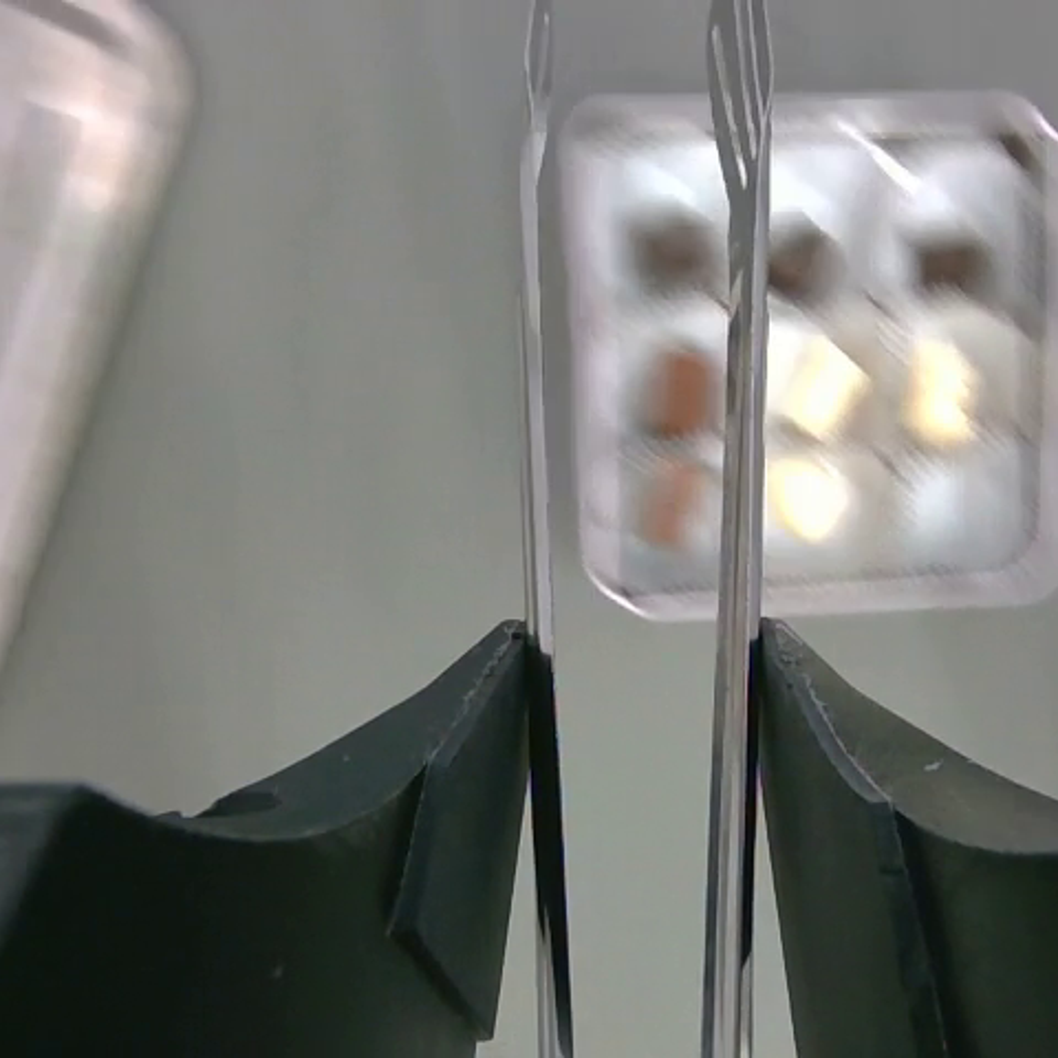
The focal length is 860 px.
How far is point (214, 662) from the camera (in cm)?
36.9
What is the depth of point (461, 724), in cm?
9.8
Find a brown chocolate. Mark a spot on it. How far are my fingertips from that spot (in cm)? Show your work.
Where the fingertips would meet: at (642, 641), depth ≈ 14.9 cm
Brown chocolate: at (682, 380), depth ≈ 34.8 cm
Ahead = object depth - fingertip depth = 34.8 - 14.9 = 19.9 cm
Right of the fingertips ≈ 1.7 cm
Down from the fingertips ≈ -8.0 cm
Total distance = sqrt(ahead^2 + right^2 + down^2) = sqrt(19.9^2 + 1.7^2 + (-8.0)^2) = 21.5 cm
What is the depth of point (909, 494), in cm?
36.8
